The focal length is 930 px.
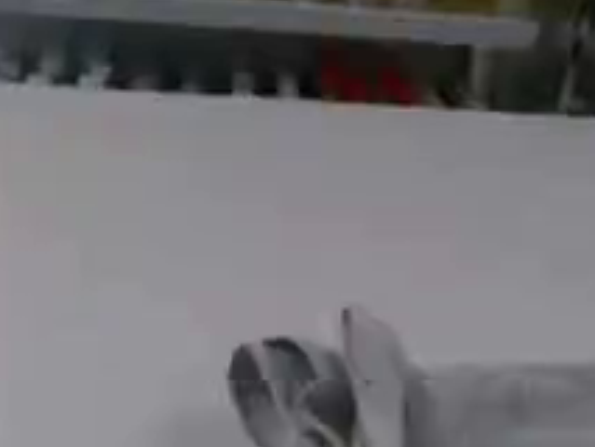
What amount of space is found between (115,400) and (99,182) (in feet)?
0.570

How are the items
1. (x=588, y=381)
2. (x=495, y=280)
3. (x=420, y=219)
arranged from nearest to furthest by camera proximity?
(x=588, y=381), (x=495, y=280), (x=420, y=219)

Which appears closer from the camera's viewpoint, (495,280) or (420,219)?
(495,280)

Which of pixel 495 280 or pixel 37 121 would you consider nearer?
pixel 495 280

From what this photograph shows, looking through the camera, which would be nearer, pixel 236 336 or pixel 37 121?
pixel 236 336

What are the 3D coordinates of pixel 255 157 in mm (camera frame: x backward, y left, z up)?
(-471, 21, 33)

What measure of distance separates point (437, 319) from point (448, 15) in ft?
3.391

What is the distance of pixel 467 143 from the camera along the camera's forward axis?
529 millimetres

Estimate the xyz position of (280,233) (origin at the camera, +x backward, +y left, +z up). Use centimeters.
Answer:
(-38.7, 0.7, -0.4)

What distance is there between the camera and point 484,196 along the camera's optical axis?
17.93 inches

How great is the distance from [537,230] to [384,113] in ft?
0.568

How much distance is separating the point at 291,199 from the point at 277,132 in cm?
9.1

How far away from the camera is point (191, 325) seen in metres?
0.311

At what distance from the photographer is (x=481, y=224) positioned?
42.0 centimetres

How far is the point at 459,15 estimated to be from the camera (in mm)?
1303

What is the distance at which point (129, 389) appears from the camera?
0.272m

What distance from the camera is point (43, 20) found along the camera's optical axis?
147.2 centimetres

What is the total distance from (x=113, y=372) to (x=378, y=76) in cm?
120.3

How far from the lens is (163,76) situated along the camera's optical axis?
145.5 centimetres

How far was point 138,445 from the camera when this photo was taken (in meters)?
0.246

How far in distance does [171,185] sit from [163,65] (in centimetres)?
110.5

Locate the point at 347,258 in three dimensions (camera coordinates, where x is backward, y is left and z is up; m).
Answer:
(-0.371, -0.020, -0.014)

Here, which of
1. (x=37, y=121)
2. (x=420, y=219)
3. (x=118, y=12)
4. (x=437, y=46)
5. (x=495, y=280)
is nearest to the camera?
(x=495, y=280)
